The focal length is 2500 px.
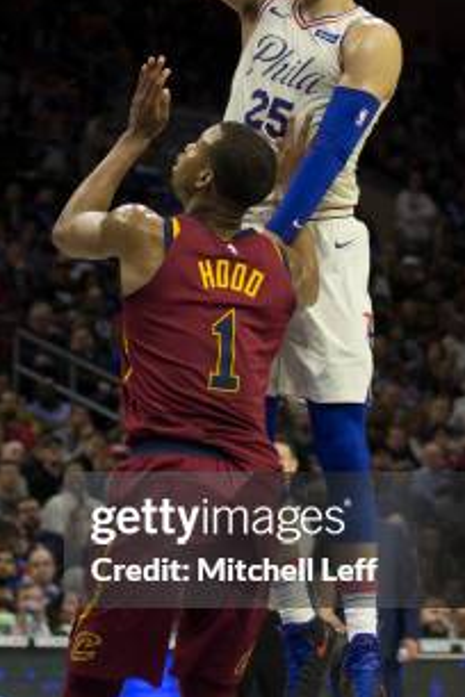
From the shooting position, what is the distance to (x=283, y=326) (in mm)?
7956

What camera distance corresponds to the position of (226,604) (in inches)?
311

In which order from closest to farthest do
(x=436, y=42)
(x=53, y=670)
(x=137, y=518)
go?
(x=137, y=518) < (x=53, y=670) < (x=436, y=42)

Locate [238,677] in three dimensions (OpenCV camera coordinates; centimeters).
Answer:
(2, 106, 804)

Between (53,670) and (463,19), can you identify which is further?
(463,19)

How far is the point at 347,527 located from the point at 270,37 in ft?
5.39

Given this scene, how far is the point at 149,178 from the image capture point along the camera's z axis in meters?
27.0

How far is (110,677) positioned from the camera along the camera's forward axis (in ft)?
25.7

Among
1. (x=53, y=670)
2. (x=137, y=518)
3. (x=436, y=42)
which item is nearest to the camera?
(x=137, y=518)

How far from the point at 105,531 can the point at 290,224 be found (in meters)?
1.14

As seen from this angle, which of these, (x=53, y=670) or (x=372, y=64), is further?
(x=53, y=670)

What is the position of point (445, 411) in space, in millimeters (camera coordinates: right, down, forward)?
(1969, 579, 23146)

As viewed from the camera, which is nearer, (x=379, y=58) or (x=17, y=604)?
(x=379, y=58)

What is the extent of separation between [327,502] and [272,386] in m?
0.47

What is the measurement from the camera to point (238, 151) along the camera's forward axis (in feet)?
25.2

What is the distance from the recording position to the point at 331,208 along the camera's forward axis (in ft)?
27.2

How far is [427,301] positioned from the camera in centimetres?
2704

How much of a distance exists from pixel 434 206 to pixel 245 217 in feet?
69.7

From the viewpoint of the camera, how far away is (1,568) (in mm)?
16150

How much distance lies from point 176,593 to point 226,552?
0.71 feet

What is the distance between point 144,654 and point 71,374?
1437 centimetres

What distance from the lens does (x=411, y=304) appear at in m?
26.2

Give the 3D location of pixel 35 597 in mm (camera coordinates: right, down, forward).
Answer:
(-1236, 1565, 15658)
